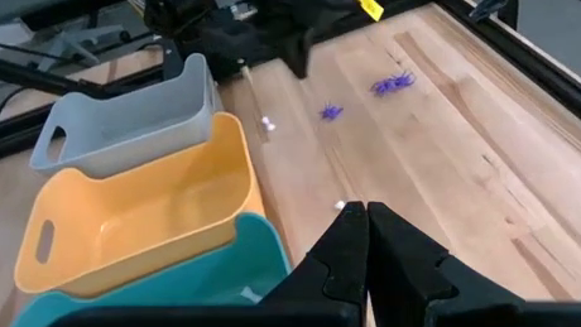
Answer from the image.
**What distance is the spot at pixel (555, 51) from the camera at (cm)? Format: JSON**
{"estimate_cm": 169.4}

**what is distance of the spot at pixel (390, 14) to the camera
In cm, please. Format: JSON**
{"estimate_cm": 61.3}

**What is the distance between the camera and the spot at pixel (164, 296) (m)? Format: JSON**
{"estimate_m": 0.356}

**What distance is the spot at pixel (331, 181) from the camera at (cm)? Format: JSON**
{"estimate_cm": 42.6}

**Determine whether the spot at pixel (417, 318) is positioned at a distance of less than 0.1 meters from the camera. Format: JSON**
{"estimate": true}

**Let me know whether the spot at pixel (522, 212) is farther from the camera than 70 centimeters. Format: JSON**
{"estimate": false}

